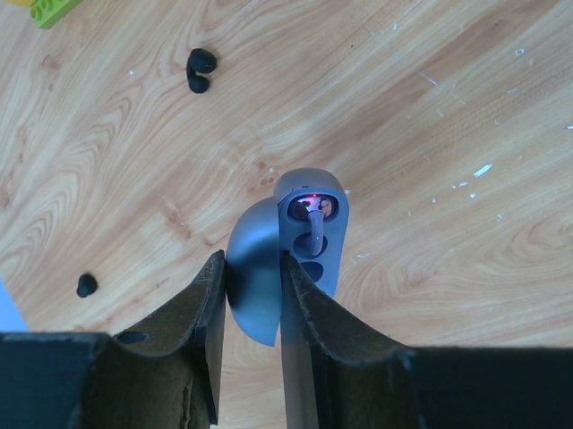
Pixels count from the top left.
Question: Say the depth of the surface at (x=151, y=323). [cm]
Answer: 8.1cm

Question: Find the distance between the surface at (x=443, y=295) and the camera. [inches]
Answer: 8.7in

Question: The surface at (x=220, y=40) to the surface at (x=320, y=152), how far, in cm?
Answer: 9.6cm

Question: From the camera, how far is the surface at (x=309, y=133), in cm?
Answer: 23.2cm

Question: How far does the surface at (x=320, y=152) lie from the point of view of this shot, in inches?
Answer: 9.1in

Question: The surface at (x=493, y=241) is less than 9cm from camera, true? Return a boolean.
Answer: false

